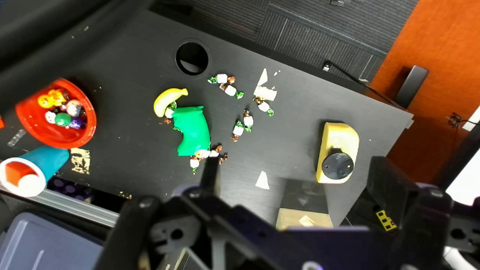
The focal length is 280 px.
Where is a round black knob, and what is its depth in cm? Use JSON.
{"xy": [337, 165], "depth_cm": 62.2}
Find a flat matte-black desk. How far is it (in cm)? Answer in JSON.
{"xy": [288, 116], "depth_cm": 66.4}
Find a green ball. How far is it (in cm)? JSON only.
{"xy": [62, 119], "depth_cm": 61.6}
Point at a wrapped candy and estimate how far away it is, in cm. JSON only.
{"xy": [168, 112], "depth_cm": 65.3}
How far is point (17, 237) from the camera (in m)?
0.66
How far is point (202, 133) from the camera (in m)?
0.65
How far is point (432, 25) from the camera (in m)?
1.28
